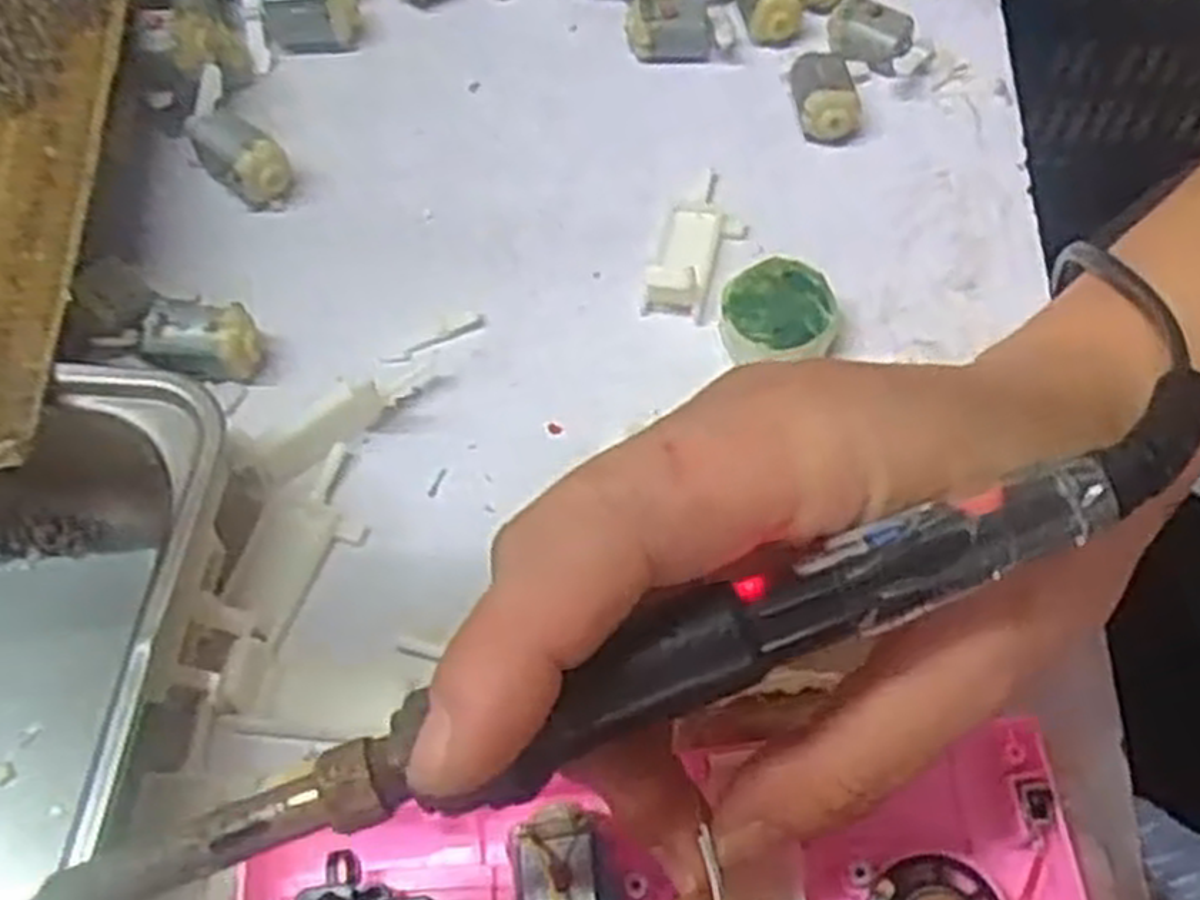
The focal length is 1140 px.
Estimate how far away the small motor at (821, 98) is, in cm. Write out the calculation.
Edge pixels: (825, 52), (825, 145)
Actual size ~ 3.1 cm
Size in the image = 145 - 52 = 93 px
Depth = focal length * actual size / size in the image = 1140 * 3.1 / 93 = 38.0 cm
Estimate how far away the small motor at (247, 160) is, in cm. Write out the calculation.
Edge pixels: (193, 116), (290, 197)
Actual size ~ 3.8 cm
Size in the image = sqrt((290 - 193)**2 + (197 - 116)**2) = 126 px
Depth = focal length * actual size / size in the image = 1140 * 3.8 / 126 = 34.4 cm
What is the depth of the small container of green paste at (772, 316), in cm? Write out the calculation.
Edge pixels: (719, 309), (839, 309)
Actual size ~ 3.5 cm
Size in the image = 839 - 719 = 120 px
Depth = focal length * actual size / size in the image = 1140 * 3.5 / 120 = 33.2 cm
